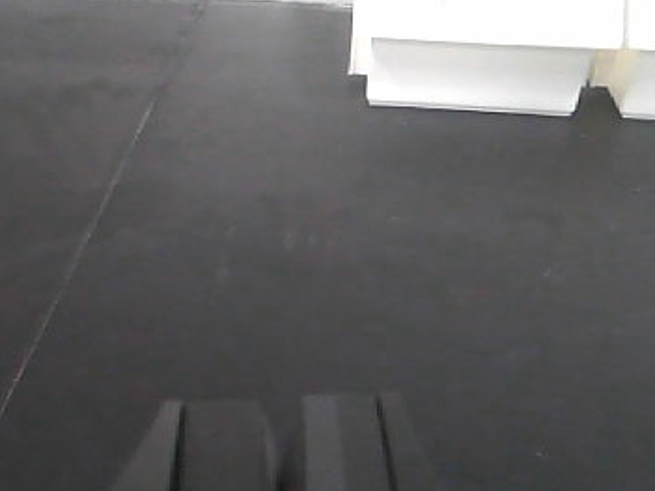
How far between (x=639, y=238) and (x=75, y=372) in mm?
279

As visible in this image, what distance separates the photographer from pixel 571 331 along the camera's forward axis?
39.8 centimetres

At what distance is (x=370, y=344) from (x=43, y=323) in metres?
0.14

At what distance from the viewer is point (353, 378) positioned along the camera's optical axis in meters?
0.36

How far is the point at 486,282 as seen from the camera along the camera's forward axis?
424 mm

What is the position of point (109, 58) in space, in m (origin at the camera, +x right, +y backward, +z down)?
(-0.151, -0.632, -0.130)

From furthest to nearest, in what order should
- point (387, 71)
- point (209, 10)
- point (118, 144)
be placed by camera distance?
point (209, 10) > point (387, 71) > point (118, 144)

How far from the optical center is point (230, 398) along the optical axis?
349 millimetres

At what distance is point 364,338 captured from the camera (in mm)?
384

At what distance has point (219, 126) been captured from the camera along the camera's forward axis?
55.0 cm

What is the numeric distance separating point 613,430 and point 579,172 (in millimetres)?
206

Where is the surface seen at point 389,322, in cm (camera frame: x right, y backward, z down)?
(2.6, -39.5, 3.2)

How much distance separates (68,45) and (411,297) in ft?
1.20

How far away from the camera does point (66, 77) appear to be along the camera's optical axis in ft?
1.97

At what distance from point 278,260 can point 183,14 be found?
1.163ft

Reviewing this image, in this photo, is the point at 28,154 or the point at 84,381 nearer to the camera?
the point at 84,381

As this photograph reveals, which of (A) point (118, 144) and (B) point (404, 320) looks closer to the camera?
(B) point (404, 320)

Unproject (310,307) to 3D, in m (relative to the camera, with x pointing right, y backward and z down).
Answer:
(-0.007, -0.400, 0.027)

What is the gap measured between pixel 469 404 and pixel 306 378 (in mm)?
62

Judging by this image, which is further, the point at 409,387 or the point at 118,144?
the point at 118,144

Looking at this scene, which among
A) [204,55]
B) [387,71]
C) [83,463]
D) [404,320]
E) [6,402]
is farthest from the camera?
[204,55]

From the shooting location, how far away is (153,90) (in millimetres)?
591

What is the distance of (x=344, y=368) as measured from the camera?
36.8 centimetres
